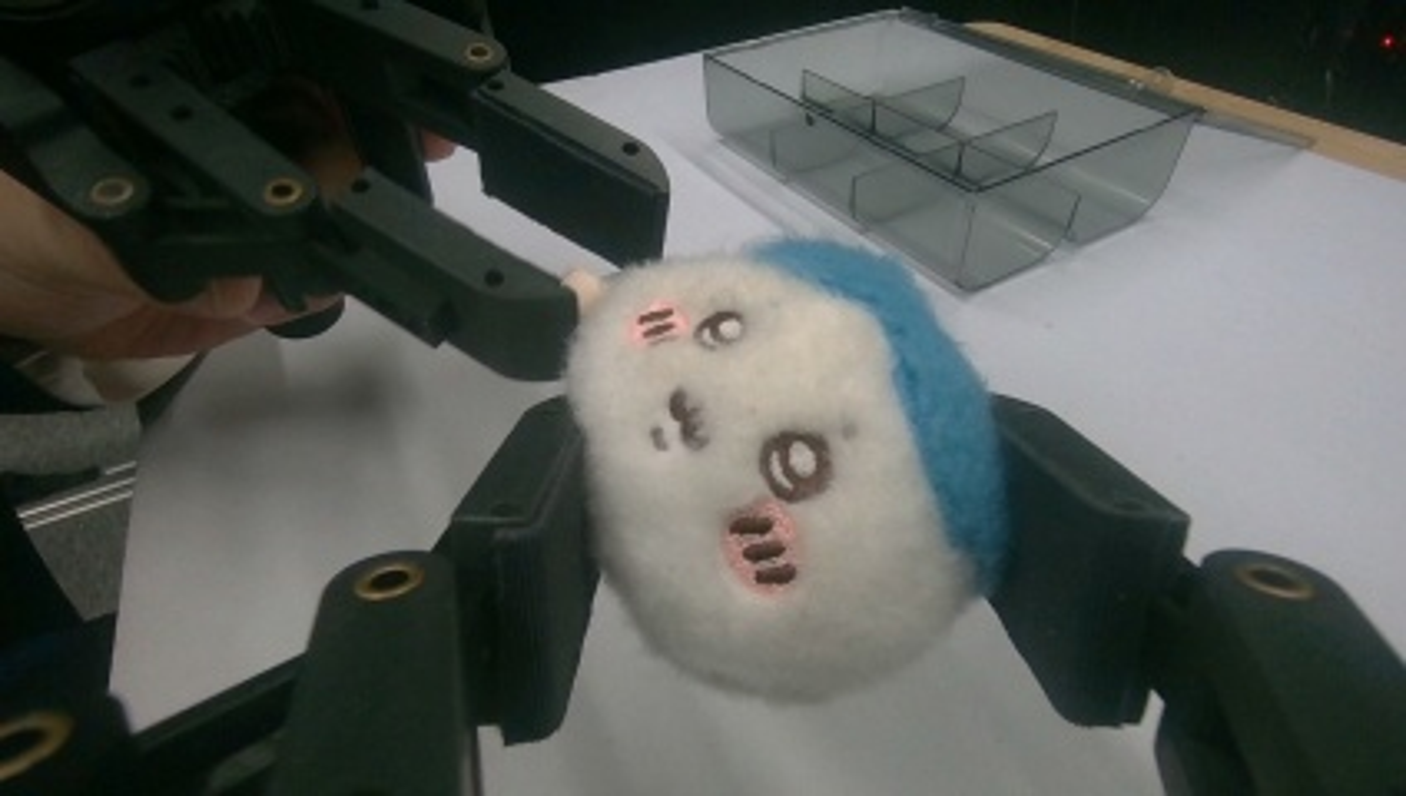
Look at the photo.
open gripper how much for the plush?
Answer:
4.4 cm
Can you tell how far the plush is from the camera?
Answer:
7.1 cm
